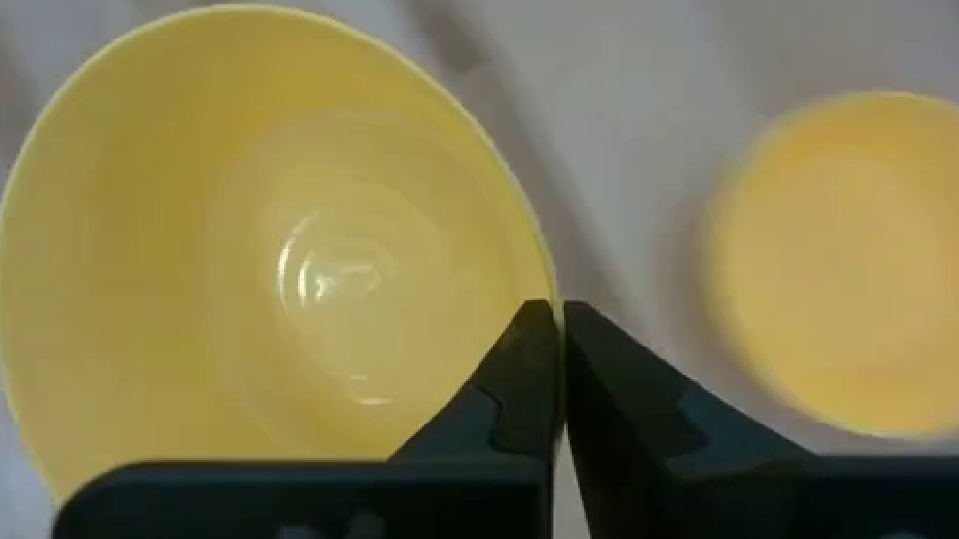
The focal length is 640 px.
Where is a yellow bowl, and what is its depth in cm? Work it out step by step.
Position in the image: (890, 249)
Edge pixels: (889, 93), (889, 435)
Span in the image = 435 - 93 = 342 px
Actual span ≈ 11.7 cm
Depth = focal length × actual span / span in the image = 640 × 11.7 / 342 = 21.9 cm
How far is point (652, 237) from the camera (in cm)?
42.0
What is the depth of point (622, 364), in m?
0.080
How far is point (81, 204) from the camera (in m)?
0.132
